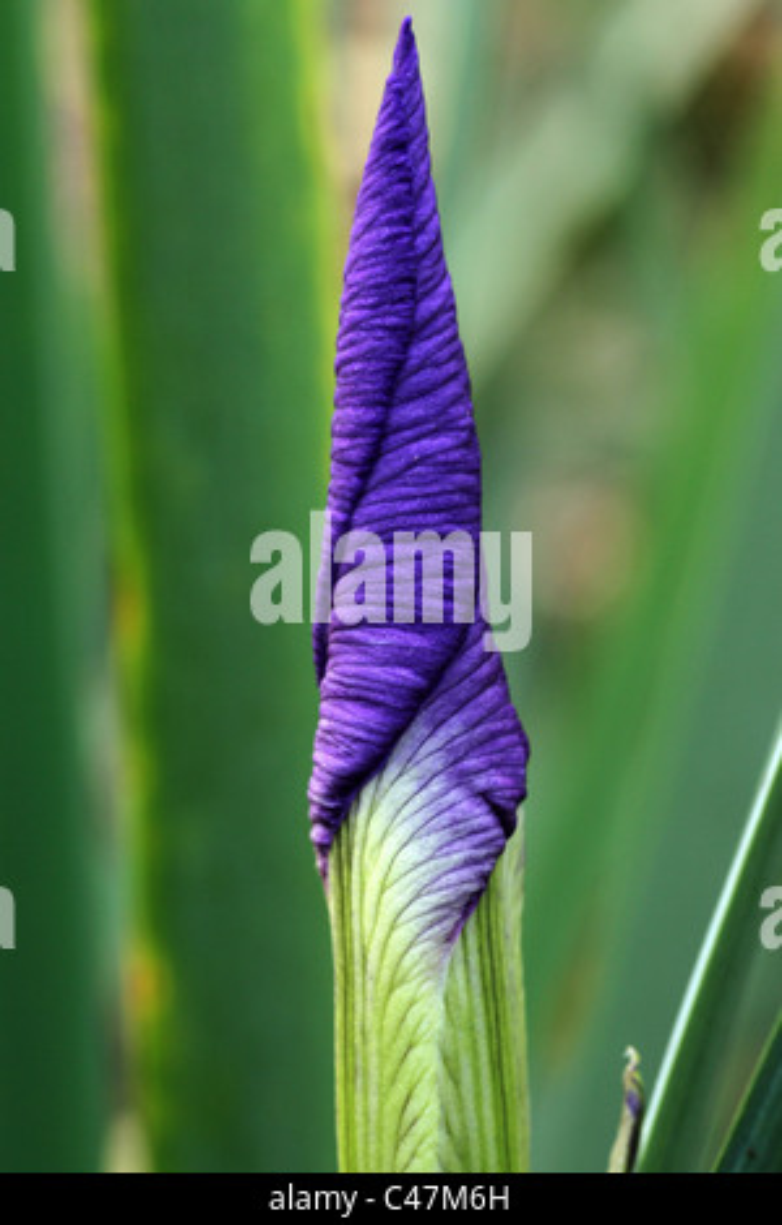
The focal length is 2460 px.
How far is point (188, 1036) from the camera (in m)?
0.269
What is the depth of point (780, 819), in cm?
20.0
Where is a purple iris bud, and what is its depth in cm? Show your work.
Location: (389, 496)
Opposite edges: (405, 27), (452, 934)
Span in the image = sqrt((452 - 405)^2 + (934 - 27)^2) = 908 px
Physical span ≈ 7.3 cm
Distance = focal length * physical span / span in the image = 2460 * 7.3 / 908 = 19.8 cm
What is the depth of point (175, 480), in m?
0.255
